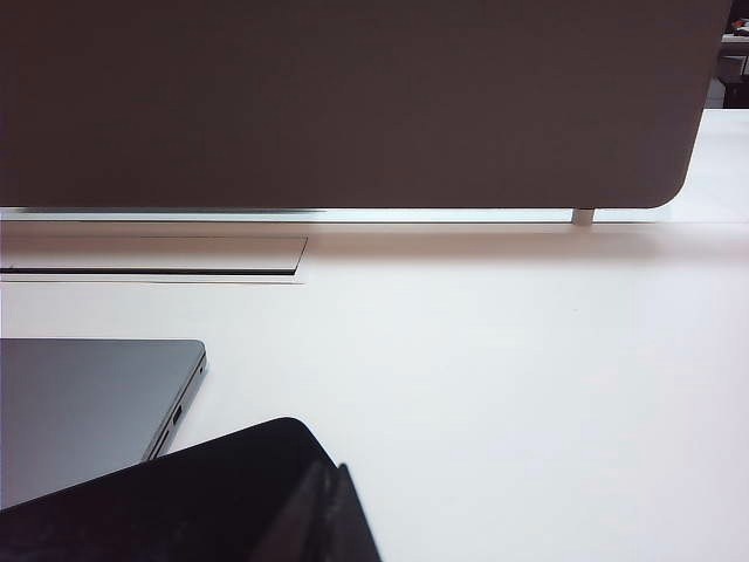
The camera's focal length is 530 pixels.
How far does the camera sit from the silver laptop @ (91, 406)? Round it.
Answer: Somewhere near 13 in.
Is the tool tip left of the silver laptop @ (91, 406)?
Answer: No.
